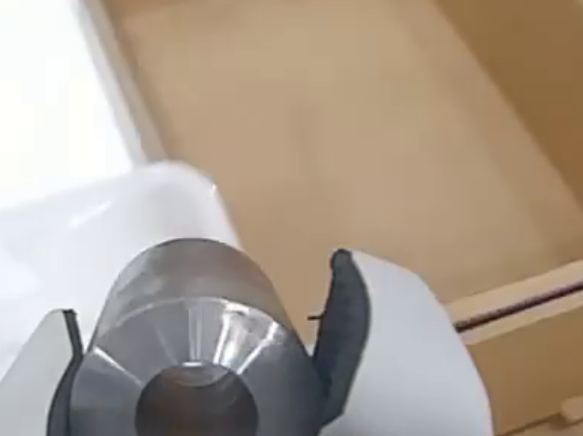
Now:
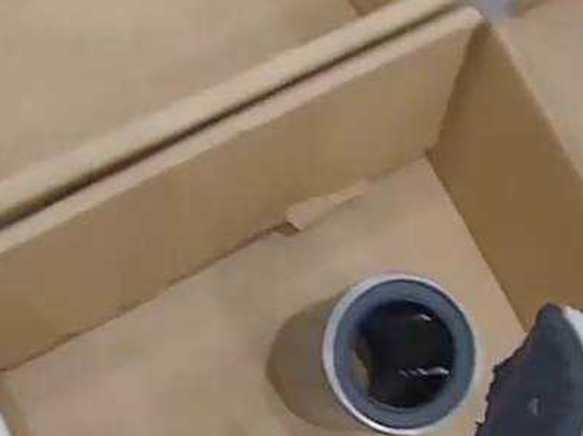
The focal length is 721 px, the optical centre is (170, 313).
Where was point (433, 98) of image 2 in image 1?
out of view
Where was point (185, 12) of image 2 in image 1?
[460, 236]
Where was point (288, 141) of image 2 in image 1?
[576, 335]
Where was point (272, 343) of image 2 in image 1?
out of view
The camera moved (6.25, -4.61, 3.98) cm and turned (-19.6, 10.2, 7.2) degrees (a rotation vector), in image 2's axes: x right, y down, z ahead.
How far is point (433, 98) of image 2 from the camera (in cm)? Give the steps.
In image 1: out of view, so can't triangulate
Estimated depth ≈ 25.9 cm
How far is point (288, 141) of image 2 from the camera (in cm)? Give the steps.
In image 1: (576, 335)
Lens distortion: too large to triangulate
Estimated depth ≈ 24.1 cm
